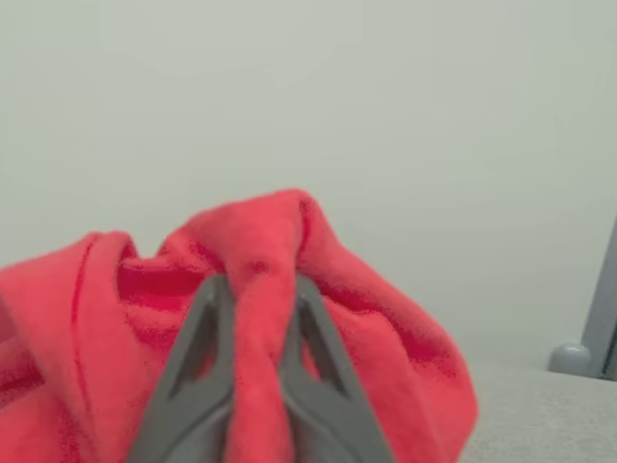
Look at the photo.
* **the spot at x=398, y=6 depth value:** 0.64 meters
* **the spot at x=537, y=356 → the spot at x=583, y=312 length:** 0.07 meters
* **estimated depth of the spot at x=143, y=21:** 0.69 meters
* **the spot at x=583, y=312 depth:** 0.71 meters
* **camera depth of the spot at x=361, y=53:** 0.67 meters
